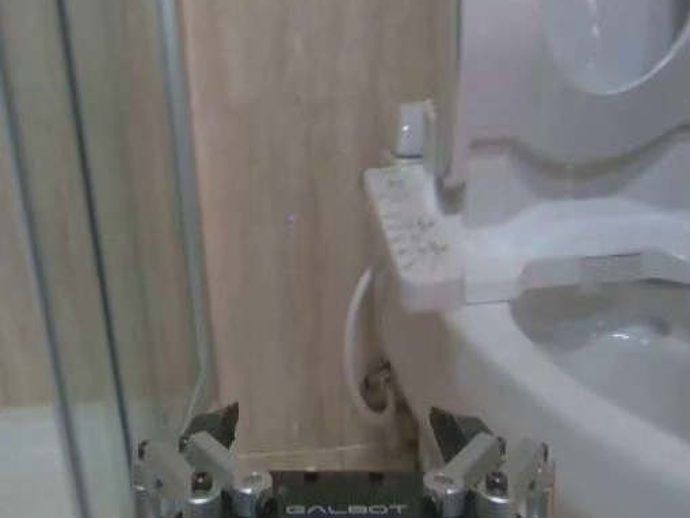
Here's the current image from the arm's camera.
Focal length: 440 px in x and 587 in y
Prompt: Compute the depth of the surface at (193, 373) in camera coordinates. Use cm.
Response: 93.2 cm

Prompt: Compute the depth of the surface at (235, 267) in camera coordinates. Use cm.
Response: 91.7 cm

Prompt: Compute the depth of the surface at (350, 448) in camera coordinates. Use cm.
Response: 101.1 cm

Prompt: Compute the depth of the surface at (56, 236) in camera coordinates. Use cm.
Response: 47.1 cm

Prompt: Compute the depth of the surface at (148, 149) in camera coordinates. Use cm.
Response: 78.4 cm

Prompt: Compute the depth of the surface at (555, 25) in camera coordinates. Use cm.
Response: 61.8 cm

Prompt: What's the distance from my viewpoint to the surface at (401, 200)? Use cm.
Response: 61.7 cm

